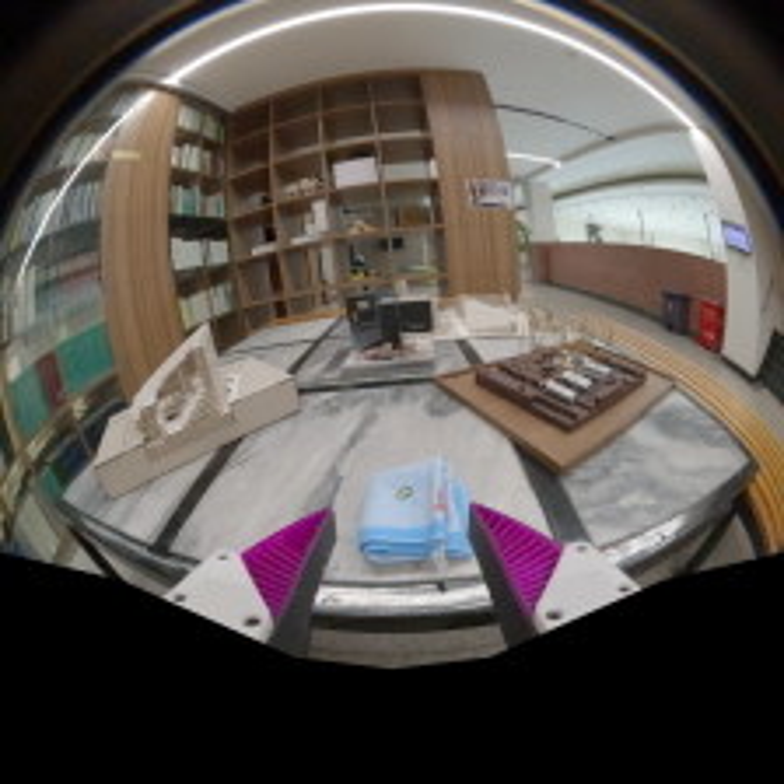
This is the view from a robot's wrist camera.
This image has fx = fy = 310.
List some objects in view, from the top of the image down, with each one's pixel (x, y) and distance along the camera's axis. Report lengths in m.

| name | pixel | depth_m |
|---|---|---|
| wall-mounted screen | [481, 190] | 2.373 |
| wooden bookshelf | [208, 292] | 2.300 |
| black box | [362, 309] | 1.020 |
| white architectural model | [474, 316] | 1.298 |
| brown architectural model | [572, 386] | 0.575 |
| white architectural model | [194, 404] | 0.552 |
| blue folded cloth | [414, 512] | 0.347 |

